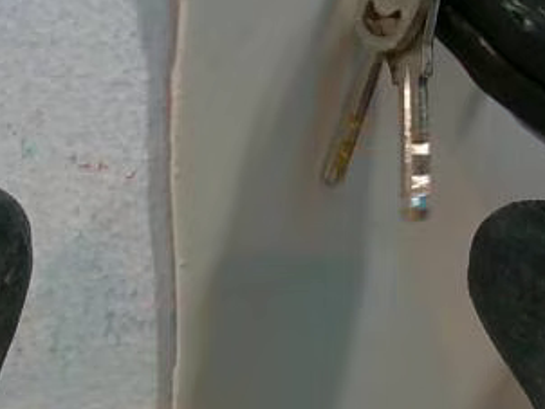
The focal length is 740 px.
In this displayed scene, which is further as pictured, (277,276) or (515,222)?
(277,276)

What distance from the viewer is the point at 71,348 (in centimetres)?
15.6

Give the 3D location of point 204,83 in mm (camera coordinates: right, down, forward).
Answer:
(-14, -25, 149)

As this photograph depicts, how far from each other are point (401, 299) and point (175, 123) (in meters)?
0.08

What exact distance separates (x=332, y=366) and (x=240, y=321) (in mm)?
34

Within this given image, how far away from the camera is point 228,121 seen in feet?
0.51

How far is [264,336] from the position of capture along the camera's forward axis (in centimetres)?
17.9

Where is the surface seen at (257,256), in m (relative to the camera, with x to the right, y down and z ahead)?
(-0.004, 0.012, 0.169)

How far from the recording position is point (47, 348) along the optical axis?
153 millimetres

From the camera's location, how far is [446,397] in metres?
0.23

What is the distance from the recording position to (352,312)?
0.19 meters

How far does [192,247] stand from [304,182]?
29 millimetres

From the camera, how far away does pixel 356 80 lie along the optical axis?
0.16m

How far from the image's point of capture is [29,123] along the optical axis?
13.6cm

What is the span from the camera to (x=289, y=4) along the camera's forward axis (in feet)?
0.49

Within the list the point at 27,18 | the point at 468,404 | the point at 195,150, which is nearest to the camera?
the point at 27,18

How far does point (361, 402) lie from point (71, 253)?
97mm

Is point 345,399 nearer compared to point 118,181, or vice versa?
point 118,181

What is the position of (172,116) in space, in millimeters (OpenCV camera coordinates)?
(-21, -18, 149)

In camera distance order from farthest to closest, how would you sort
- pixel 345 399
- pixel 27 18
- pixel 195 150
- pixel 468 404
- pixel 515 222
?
pixel 468 404
pixel 345 399
pixel 195 150
pixel 27 18
pixel 515 222

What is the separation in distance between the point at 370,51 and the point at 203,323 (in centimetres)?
7.2

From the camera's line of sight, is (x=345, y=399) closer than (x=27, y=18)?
No
